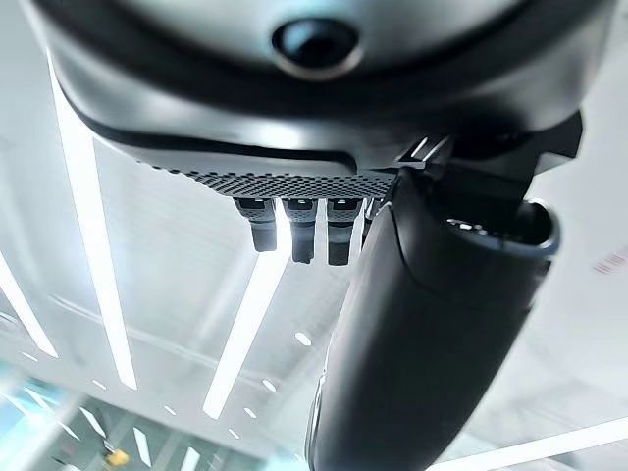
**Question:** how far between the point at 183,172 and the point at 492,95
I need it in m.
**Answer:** 0.069

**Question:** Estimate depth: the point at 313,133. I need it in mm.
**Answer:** 58

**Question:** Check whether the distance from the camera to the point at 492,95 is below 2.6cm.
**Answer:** nope

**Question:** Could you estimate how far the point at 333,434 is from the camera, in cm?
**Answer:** 8.2

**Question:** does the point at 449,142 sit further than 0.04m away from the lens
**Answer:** yep

